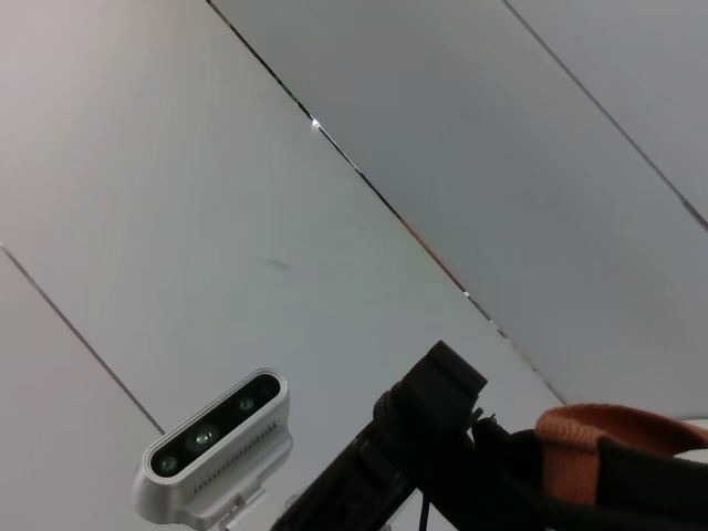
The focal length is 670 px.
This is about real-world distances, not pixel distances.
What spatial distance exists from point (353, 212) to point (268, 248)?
12.7cm

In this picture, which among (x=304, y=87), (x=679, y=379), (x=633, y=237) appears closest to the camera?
(x=633, y=237)

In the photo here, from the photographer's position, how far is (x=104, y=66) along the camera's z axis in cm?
87.2

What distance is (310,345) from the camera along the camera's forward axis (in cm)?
86.6

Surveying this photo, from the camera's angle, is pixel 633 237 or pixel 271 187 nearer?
pixel 633 237

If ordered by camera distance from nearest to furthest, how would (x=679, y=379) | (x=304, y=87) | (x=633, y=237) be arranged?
(x=633, y=237) → (x=679, y=379) → (x=304, y=87)

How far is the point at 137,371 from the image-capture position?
81.2 cm

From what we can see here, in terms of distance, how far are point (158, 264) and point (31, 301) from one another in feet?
0.488

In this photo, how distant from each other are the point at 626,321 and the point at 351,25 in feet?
1.510

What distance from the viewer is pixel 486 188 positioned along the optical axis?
780 mm

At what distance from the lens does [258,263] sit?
2.857ft

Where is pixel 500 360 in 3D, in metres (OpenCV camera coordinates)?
(0.191, 0.128, 0.922)

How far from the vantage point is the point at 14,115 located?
2.736ft

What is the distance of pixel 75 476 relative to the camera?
0.774 m

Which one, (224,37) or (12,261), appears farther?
(224,37)

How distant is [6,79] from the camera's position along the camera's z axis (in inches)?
33.07

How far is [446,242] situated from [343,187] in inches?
6.29

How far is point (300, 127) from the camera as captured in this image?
919mm

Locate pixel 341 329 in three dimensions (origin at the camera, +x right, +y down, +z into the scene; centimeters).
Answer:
(-2.7, 8.2, 88.0)

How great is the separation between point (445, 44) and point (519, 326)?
398 mm

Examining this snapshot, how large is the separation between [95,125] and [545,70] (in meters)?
0.557

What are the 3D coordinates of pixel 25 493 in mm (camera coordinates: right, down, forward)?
(-377, 255, 759)
